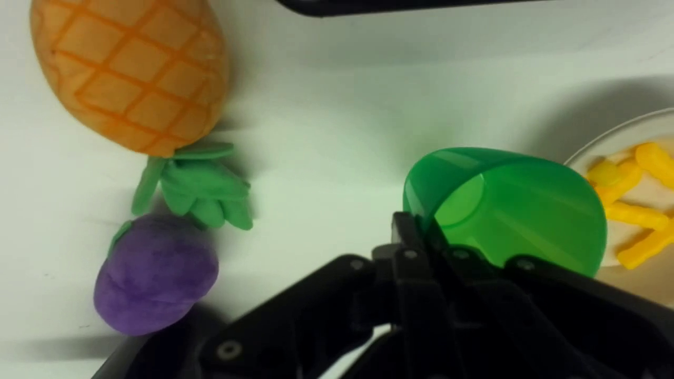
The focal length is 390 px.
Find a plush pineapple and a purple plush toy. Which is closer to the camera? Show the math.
Plush pineapple: at (132, 74), depth ≈ 17.3 cm
Purple plush toy: at (156, 274), depth ≈ 23.3 cm
Depths: 17.3 < 23.3
Closer to the camera: plush pineapple
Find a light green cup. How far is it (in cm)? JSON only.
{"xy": [526, 210], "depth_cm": 19.4}
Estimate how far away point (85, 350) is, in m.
0.34
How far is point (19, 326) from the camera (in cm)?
32.8
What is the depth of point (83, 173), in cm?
26.9
